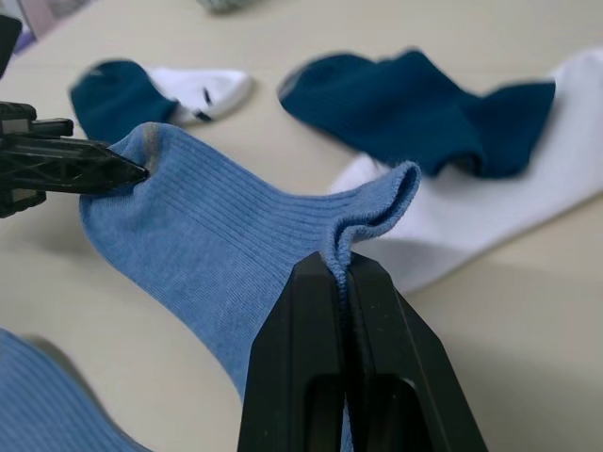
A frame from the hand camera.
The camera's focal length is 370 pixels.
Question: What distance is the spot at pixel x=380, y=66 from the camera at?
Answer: Close to 24.0 cm.

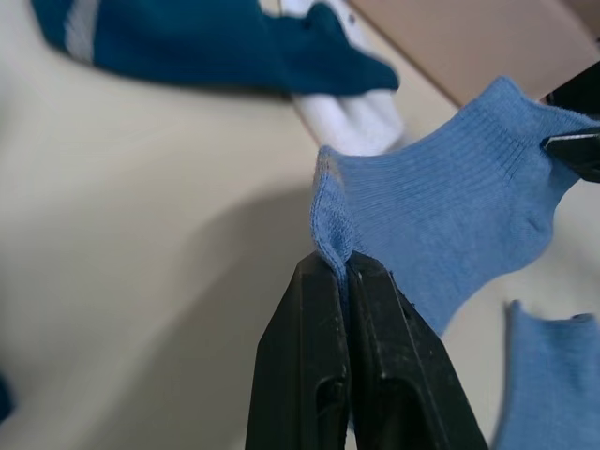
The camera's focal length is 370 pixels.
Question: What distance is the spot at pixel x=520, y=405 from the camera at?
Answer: Close to 17.7 cm.

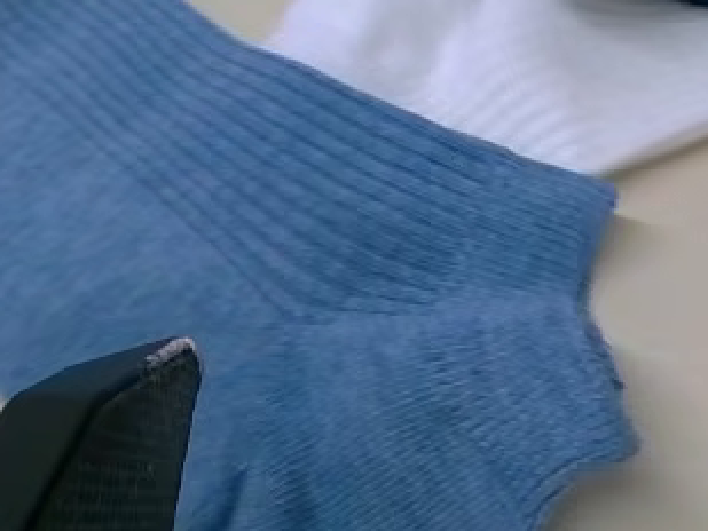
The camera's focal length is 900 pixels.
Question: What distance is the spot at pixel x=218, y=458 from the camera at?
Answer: Close to 13.7 cm.

